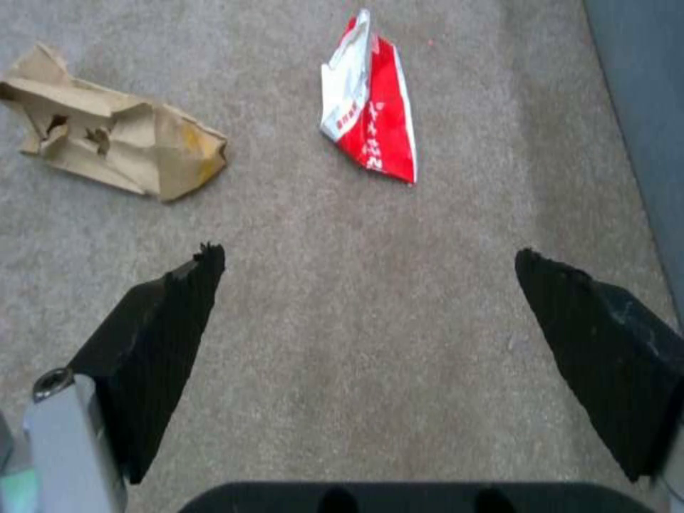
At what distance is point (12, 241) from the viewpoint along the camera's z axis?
30.1 cm

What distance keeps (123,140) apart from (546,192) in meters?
0.414

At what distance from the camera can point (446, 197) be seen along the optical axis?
0.358 metres

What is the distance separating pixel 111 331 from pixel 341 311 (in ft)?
0.757

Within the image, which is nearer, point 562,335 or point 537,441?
point 562,335

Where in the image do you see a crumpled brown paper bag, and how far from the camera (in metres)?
(114, 140), 0.292 metres

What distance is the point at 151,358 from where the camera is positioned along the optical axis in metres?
0.080

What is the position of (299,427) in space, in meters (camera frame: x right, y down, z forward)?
(-0.033, 0.097, 0.263)

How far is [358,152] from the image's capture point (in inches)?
13.47

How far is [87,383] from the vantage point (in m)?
0.065

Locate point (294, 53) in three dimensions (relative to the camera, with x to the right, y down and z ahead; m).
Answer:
(-0.060, -0.188, 0.426)

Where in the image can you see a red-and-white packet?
[370, 107]

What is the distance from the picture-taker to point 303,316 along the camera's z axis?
297mm

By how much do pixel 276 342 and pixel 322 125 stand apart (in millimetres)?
178

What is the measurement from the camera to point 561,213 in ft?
1.185

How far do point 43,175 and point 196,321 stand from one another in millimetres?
342

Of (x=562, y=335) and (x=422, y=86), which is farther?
(x=422, y=86)

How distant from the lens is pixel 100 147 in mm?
306

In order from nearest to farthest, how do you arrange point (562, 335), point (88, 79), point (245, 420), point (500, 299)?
1. point (562, 335)
2. point (245, 420)
3. point (500, 299)
4. point (88, 79)
